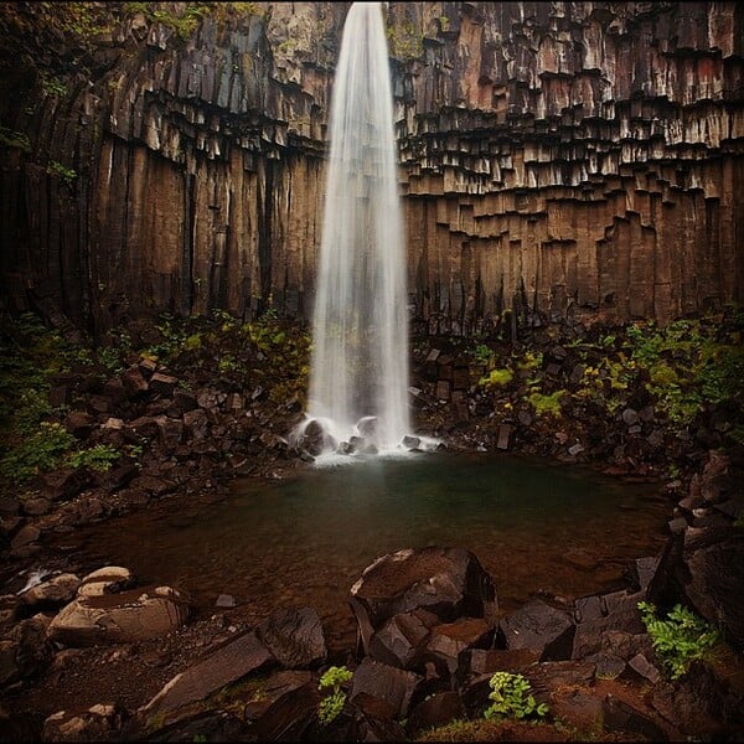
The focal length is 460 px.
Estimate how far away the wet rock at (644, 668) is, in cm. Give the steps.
Edge pixels: (632, 657), (658, 682)
True size ~ 29.0 cm
Size in the image = sqrt((658 - 632)**2 + (682 - 657)**2) = 36 px
Depth = focal length * true size / size in the image = 460 * 29.0 / 36 = 370.6 cm
